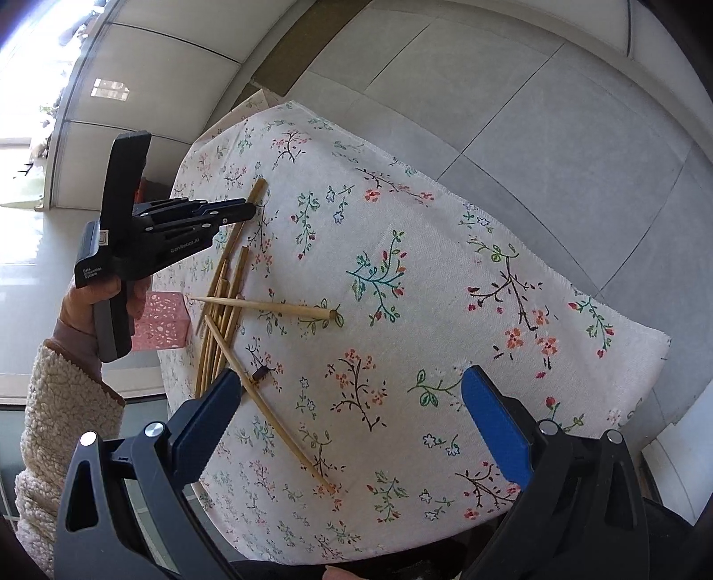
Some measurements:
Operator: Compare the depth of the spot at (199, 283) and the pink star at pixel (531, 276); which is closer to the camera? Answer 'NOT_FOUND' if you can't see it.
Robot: NOT_FOUND
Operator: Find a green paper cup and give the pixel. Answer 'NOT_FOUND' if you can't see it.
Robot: NOT_FOUND
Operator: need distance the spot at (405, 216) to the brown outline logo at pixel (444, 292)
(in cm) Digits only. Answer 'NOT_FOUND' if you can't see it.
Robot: NOT_FOUND
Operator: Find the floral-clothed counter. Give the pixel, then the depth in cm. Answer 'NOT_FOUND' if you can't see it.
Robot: (445, 277), 14.0 cm
